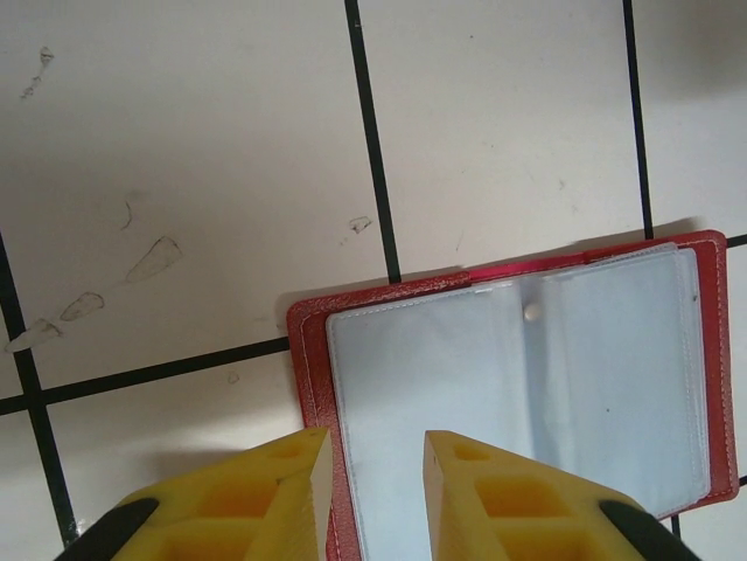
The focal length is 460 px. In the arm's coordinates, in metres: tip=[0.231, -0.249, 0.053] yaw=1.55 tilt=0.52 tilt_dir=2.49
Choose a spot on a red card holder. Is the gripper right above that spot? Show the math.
Red card holder: pixel (307, 314)
Where the gripper would land: (329, 393)
Offset right in the image ~ -0.005 m
Offset up in the image ~ 0.023 m
Image right, in the arm's axes = (cos(yaw), sin(yaw)) = (cos(1.55), sin(1.55)) = (0.021, 1.000)
Image up, in the arm's axes = (-sin(yaw), cos(yaw)) = (-1.000, 0.021)
Move = offset right * image right + offset up * image up = -0.005 * (0.021, 1.000) + 0.023 * (-1.000, 0.021) = (-0.023, -0.005) m
Goal = tip + move = (0.231, -0.249) + (-0.023, -0.005) = (0.208, -0.254) m
Distance to move = sqrt((-0.023)**2 + (-0.005)**2) = 0.024 m
Lined up (within 0.02 m)? 0.024 >= 0.02, so no
